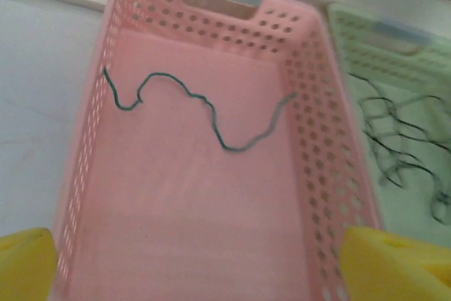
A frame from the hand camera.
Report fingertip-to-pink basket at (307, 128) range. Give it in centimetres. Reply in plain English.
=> That's about 25.8 cm.
